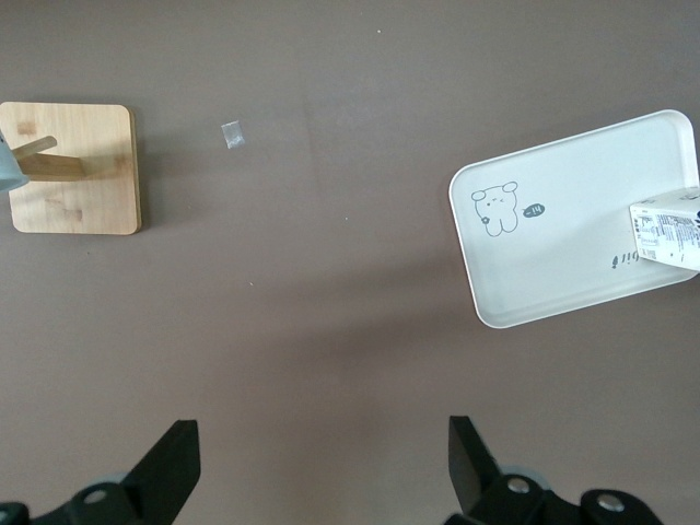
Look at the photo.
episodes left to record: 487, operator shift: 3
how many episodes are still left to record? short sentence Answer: There are 487 episodes left to record.
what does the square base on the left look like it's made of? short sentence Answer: It looks like it's made of light wood.
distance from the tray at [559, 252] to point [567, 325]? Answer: 10.2 centimetres
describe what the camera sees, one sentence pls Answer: Two black gripper parts show at the bottom edge, with a wooden stand holding a pale cup-like item at left and a white tray with a cartoon animal drawing and a white box on it at right.
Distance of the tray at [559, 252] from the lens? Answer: 55.0 centimetres
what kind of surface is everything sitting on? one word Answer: Tabletop
